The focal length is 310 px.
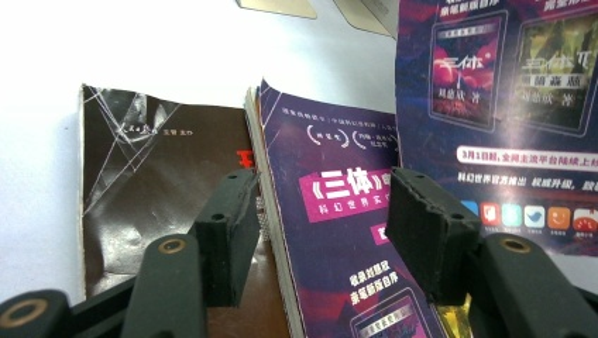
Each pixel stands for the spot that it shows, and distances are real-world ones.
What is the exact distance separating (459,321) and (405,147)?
10.8 centimetres

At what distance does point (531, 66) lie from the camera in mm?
165

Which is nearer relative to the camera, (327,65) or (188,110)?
(188,110)

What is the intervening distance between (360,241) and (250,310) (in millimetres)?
69

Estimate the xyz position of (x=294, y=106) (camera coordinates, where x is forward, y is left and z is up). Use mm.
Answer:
(184, 3, 38)

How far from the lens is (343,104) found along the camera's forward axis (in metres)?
0.232

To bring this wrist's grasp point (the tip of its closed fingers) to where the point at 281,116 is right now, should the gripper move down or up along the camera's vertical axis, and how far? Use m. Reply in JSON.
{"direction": "up", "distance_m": 0.038}

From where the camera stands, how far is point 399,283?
159 mm

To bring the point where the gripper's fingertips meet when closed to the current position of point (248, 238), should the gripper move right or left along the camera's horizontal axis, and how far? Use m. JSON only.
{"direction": "left", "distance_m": 0.024}

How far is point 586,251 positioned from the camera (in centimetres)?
15.8

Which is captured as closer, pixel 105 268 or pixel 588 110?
pixel 105 268

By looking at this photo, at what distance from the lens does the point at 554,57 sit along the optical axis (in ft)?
0.520

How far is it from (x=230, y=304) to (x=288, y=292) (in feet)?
0.190

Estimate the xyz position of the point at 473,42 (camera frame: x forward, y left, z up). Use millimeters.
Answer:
(182, -104, 76)

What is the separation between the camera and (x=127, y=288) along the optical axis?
0.066m

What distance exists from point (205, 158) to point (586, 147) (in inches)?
7.54

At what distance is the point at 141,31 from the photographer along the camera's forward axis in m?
0.185

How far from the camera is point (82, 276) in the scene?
100mm

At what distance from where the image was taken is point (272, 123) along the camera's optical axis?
17.1 centimetres

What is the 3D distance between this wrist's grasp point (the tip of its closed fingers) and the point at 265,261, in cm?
4.7

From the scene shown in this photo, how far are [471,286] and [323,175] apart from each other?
4.53 inches

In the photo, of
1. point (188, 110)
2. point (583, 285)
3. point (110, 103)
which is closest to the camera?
point (110, 103)

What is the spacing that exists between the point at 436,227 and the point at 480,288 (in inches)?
0.58

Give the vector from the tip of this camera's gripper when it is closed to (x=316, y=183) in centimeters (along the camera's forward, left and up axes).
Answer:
(5.6, 0.0, -0.1)

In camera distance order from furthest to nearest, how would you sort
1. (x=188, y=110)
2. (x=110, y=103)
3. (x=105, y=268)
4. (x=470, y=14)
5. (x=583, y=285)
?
(x=583, y=285), (x=470, y=14), (x=188, y=110), (x=110, y=103), (x=105, y=268)

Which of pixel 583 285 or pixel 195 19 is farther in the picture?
pixel 583 285

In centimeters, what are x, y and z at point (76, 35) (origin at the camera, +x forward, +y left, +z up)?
(16.3, 11.9, 7.2)
